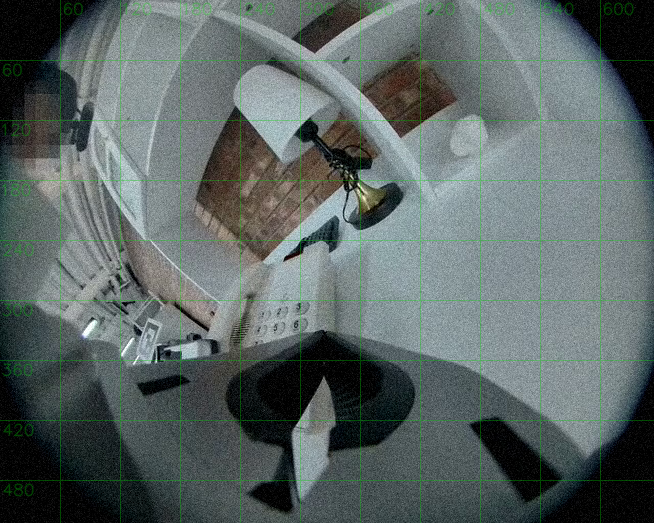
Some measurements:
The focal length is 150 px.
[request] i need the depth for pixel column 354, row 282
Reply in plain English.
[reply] Its depth is about 22.3 cm.
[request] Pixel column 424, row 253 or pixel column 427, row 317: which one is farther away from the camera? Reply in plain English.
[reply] Pixel column 424, row 253 is further away.
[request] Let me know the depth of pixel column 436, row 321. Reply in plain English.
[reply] Roughly 10.6 cm.
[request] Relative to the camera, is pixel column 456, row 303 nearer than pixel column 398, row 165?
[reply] Yes.
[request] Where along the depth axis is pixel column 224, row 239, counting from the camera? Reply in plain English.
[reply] Somewhere near 73.6 cm.
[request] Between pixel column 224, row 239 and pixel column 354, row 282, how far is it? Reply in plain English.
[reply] Best guess: 79.2 cm.
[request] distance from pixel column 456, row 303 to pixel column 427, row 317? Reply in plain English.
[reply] Best guess: 2.6 cm.
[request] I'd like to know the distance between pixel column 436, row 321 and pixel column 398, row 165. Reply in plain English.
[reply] Somewhere around 24.5 cm.
